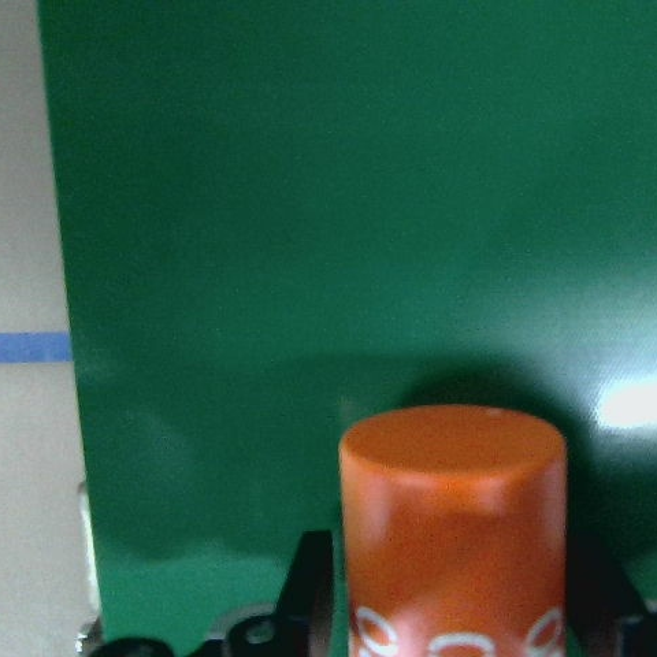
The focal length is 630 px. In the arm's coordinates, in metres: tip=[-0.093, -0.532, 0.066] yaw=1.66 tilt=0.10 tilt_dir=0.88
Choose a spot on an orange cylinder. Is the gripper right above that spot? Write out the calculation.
Orange cylinder: at (455, 489)
Spot straight below the gripper: (454, 558)
Gap right in the image ≈ -0.007 m
Gap up in the image ≈ 0.038 m
Image right, in the arm's axes = (cos(yaw), sin(yaw)) = (cos(1.66), sin(1.66)) = (-0.089, 0.996)
Image up, in the arm's axes = (-sin(yaw), cos(yaw)) = (-0.996, -0.089)
Move = gap right · image right + gap up · image up = -0.007 · (-0.089, 0.996) + 0.038 · (-0.996, -0.089) = (-0.037, -0.010) m
New position = tip + move = (-0.093, -0.532) + (-0.037, -0.010) = (-0.130, -0.542) m
Distance to move = √((-0.037)² + (-0.010)²) = 0.038 m
Lined up (within 0.02 m)? 0.038 ≥ 0.02, so no
